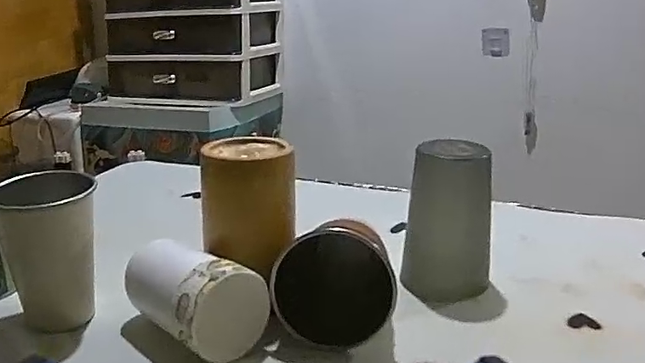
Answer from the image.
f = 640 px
Query: closer to camera: the white cup seen at 204,300 or the grey cup seen at 446,266? Answer in a sentence.
Result: Of the white cup seen at 204,300 and the grey cup seen at 446,266, the camera is closer to the white cup.
Query: How big is the white cup seen at 204,300 along its longest side? Report lengths in centimeters. Answer in a sentence.
Result: The estimate for the length of the white cup seen at 204,300 is 10.5 centimeters.
Query: Edge to edge, how wide is the metal cup seen at 332,285? Report lengths in centimeters. Answer in a sentence.
Result: The estimated width of the metal cup seen at 332,285 is 8.3 centimeters.
Query: Does the white cup seen at 204,300 stretch wider than 9 centimeters? (yes/no)
Result: No.
Query: Find the depth of the tan canister. Report lengths in centimeters. Answer in a sentence.
Result: From the lens, the tan canister is about 44.0 centimeters away.
Query: From the camera, how far is the metal cup seen at 332,285? Report lengths in centimeters. Answer in a sentence.
Result: The z-distance from the camera to the metal cup seen at 332,285 is 41.4 centimeters.
